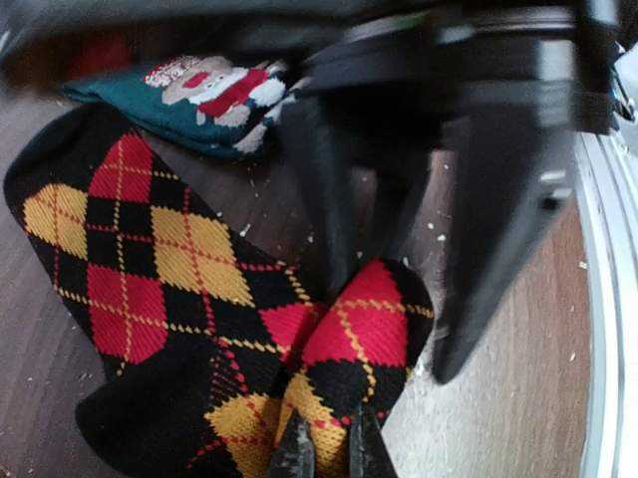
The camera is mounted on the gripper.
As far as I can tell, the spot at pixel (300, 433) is 7.2 cm from the camera.
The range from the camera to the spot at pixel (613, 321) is 13.8 cm.
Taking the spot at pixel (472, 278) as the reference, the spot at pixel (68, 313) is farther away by 4.3 cm.
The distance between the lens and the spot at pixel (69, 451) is 8.6 cm.
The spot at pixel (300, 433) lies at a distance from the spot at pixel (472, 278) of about 5.4 cm.
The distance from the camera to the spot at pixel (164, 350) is 10.4 cm.
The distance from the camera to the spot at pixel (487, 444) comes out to 10.7 cm.
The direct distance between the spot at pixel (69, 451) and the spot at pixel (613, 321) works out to 26.8 cm.
